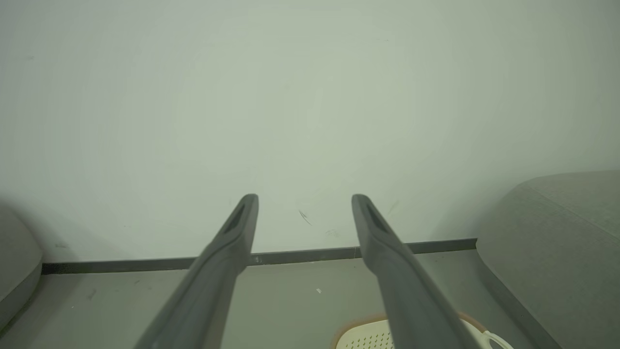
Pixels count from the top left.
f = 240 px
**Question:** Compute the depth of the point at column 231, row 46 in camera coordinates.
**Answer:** 444 mm

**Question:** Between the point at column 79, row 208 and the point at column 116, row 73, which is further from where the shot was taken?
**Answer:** the point at column 79, row 208

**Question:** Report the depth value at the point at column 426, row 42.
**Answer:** 460 mm

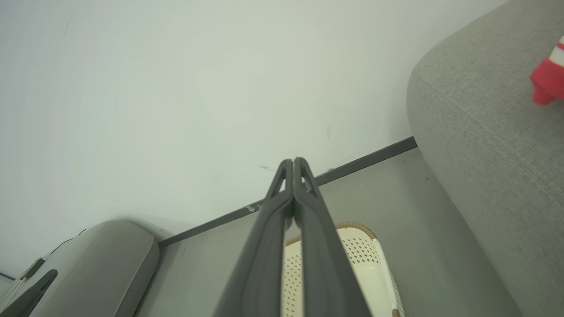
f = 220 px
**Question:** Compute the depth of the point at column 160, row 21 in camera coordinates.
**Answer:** 477 mm

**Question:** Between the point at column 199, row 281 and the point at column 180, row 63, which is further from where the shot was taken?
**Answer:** the point at column 199, row 281

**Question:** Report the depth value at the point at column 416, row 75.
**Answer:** 353 mm

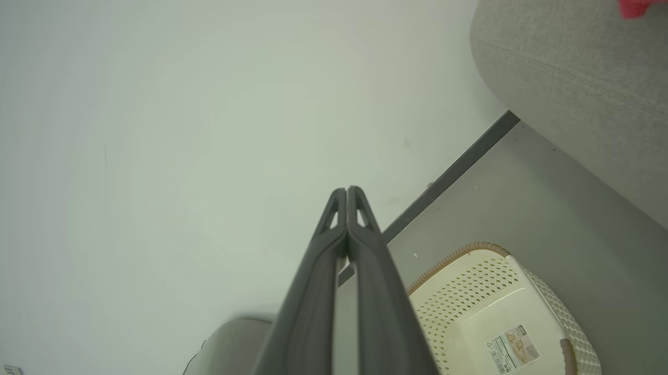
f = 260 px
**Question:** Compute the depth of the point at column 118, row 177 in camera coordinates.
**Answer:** 639 mm

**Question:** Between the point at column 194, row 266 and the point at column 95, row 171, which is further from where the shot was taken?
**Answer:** the point at column 194, row 266

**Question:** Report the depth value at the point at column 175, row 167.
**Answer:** 628 mm

